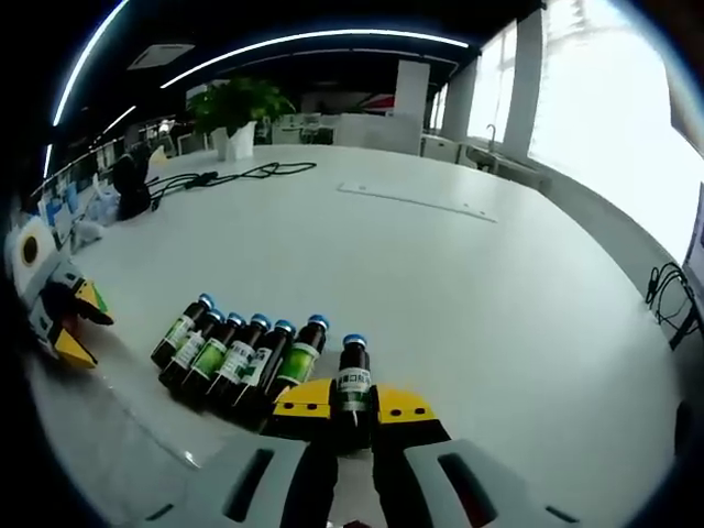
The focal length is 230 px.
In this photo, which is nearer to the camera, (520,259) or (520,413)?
(520,413)

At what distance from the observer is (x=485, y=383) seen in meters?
0.129

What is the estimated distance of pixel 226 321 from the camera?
0.136 metres

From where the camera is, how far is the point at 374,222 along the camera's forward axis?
301 mm

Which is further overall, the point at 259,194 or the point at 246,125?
the point at 246,125

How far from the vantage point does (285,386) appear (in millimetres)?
106

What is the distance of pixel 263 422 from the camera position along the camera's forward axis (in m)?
0.100

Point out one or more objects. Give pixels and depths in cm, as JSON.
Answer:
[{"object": "flat strip", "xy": [416, 200], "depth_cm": 38.6}, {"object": "plant", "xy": [237, 103], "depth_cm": 49.4}, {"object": "white table", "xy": [463, 287], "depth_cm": 20.9}]

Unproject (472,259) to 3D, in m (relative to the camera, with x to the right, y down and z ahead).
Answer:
(0.129, -0.014, 0.251)

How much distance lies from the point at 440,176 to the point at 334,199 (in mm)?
372

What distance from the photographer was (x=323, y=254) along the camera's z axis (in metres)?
0.233

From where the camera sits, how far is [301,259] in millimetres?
224

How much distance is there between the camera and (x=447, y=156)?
94.63 inches

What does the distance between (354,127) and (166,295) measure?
128.1 cm

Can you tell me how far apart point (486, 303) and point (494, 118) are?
329.6 cm

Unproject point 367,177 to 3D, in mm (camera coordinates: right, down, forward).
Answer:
(13, -204, 480)

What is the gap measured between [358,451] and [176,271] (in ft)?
0.779

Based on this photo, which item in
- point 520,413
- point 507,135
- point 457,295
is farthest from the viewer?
point 507,135
